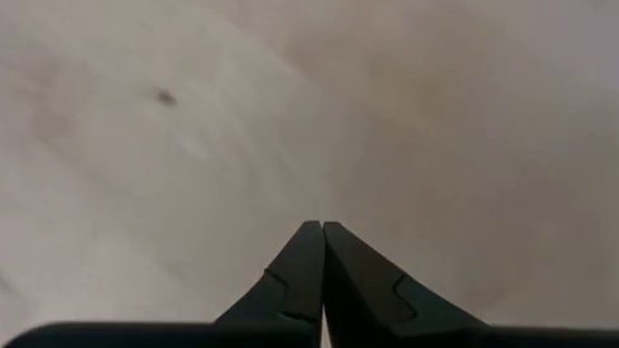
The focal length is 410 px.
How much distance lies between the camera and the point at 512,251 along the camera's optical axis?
12.4 centimetres

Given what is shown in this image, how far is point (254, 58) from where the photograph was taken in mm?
129

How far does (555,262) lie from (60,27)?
0.182m

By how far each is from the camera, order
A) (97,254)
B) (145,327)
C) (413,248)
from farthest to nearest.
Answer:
1. (97,254)
2. (413,248)
3. (145,327)

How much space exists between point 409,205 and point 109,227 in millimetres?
117

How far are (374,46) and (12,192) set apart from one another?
16.3cm

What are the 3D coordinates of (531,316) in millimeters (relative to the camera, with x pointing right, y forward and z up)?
(67, 128, -43)

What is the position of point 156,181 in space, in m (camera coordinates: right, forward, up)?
(-0.057, 0.150, -0.003)

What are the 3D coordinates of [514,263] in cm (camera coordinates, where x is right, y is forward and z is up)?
(6.1, 12.5, -2.7)

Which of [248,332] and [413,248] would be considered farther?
[413,248]

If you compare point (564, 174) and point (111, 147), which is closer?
point (564, 174)

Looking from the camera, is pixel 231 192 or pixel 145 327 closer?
pixel 145 327

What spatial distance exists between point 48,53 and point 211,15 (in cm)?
7.0

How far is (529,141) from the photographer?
11.6cm

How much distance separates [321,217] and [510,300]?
63mm

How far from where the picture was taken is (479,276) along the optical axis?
0.129m

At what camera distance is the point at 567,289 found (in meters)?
0.123

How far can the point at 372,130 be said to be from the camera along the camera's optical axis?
126 millimetres

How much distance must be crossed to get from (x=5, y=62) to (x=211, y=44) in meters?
0.091

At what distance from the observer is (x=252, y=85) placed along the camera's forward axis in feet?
0.430

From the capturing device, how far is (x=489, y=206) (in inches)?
4.84

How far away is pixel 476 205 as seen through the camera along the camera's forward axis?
124 millimetres

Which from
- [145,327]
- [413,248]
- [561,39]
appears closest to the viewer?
[145,327]
